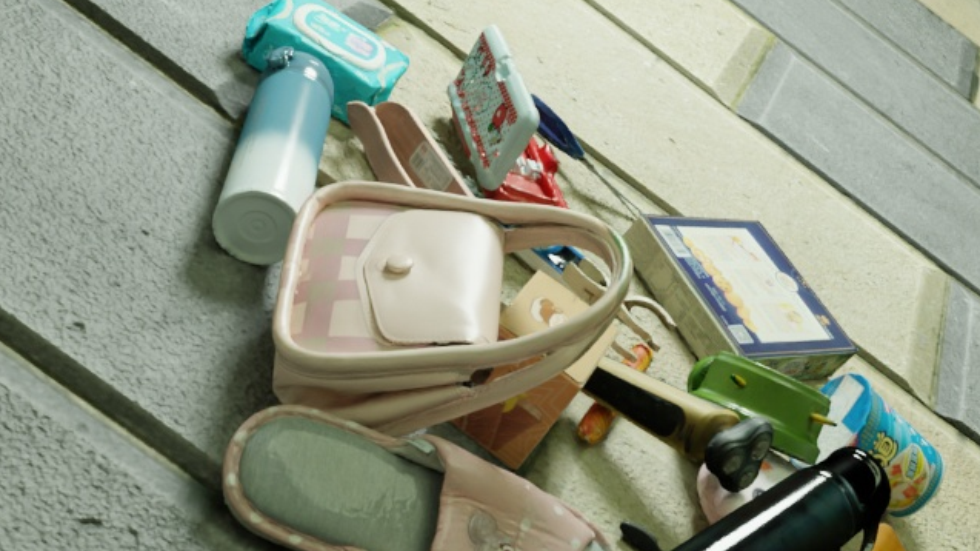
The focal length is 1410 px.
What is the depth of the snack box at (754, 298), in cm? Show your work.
Edge pixels: (677, 216), (804, 381)
Real size across the view ≈ 19.6 cm
Size in the image = √((804 - 677)² + (381 - 216)²) = 208 px
Depth = focal length × real size / size in the image = 1410 × 19.6 / 208 = 132.9 cm
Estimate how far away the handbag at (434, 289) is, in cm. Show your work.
Edge pixels: (272, 309), (620, 307)
Real size across the view ≈ 23.1 cm
Size in the image = √((620 - 272)² + (309 - 307)²) = 348 px
Depth = focal length × real size / size in the image = 1410 × 23.1 / 348 = 93.6 cm
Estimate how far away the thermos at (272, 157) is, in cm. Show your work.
Edge pixels: (311, 55), (240, 261)
Real size across the view ≈ 16.5 cm
Size in the image = √((311 - 240)² + (261 - 55)²) = 218 px
Depth = focal length × real size / size in the image = 1410 × 16.5 / 218 = 106.7 cm
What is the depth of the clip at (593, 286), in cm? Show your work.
Edge pixels: (566, 265), (648, 369)
Real size across the view ≈ 10.8 cm
Size in the image = √((648 - 566)² + (369 - 265)²) = 132 px
Depth = focal length × real size / size in the image = 1410 × 10.8 / 132 = 115.4 cm
